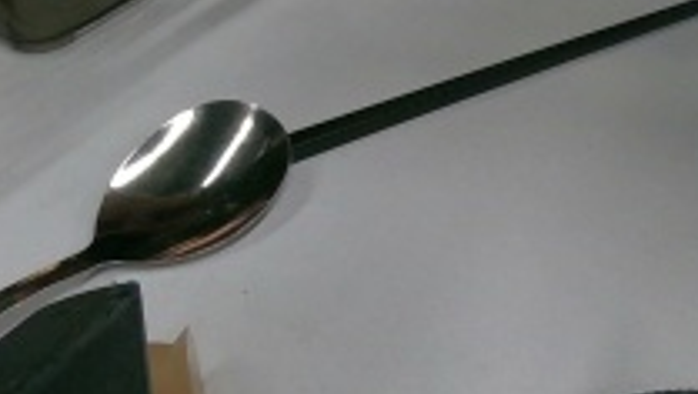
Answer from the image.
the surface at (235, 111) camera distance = 18.6 cm
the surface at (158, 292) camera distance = 16.2 cm
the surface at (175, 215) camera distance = 17.2 cm
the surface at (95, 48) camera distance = 22.6 cm
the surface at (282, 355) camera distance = 15.1 cm
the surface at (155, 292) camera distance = 16.2 cm
